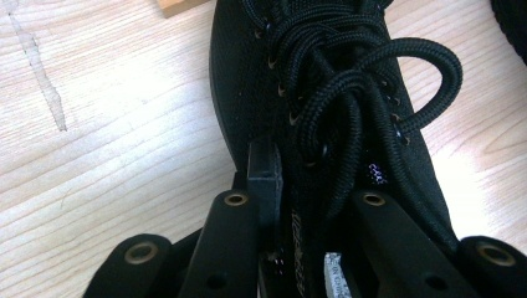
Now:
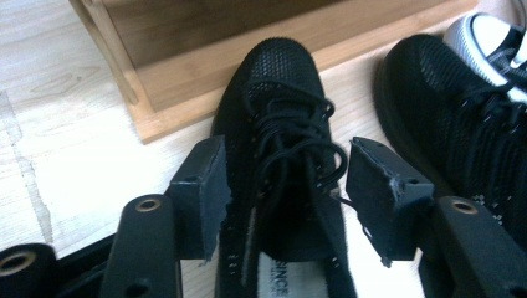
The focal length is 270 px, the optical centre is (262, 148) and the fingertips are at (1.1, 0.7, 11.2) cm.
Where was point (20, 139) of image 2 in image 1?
[17, 8]
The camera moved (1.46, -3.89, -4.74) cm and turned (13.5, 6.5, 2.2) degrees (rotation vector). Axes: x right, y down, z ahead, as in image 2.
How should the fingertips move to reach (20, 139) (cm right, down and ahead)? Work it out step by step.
Same point in image 1: (17, 8)
Lens distortion: small
Without the rotation = (17, 8) rotated by (-13.5, -6.5, -2.2) degrees = (-23, 80)
Shift in y = 80 - 139 = -59 px
Pixels from centre = 80 - 148 = -68 px
Depth = (focal length * move down - pixels from centre * move ahead) / shift = (270 * (-3.89) - (-68) * (-4.74)) / (-59) = (-1050.3 - 322.32) / (-59) = -1372.62 / (-59) = 23.3 cm
Right of the camera: about -21.1 cm
Down from the camera: about -0.8 cm
Offset = (right, down, depth) - fingertips = (-21.1, -0.8, 23.3) - (1.1, 0.7, 11.2) = (-22.2, -1.5, 12.1) cm
Between the fingers? no
